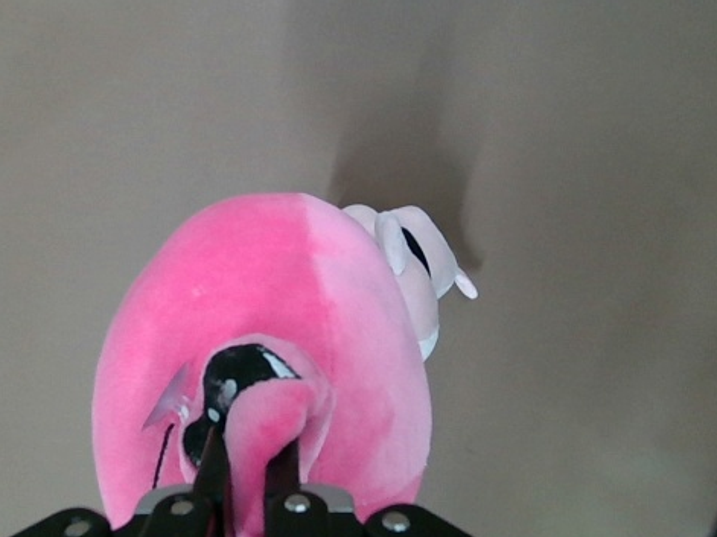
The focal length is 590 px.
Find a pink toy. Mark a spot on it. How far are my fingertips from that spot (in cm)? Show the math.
Where the fingertips would meet: at (254, 457), depth ~ 16.4 cm
Pink toy: at (277, 324), depth ~ 17.0 cm
Forward = object depth - fingertip depth = 17.0 - 16.4 = 0.6 cm
Right of the fingertips ~ 0.6 cm
Down from the fingertips ~ -3.6 cm
Distance = sqrt(forward**2 + right**2 + down**2) = sqrt(0.6**2 + 0.6**2 + (-3.6)**2) = 3.7 cm
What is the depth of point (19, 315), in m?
0.63
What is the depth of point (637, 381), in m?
0.61
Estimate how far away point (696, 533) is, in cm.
67.4
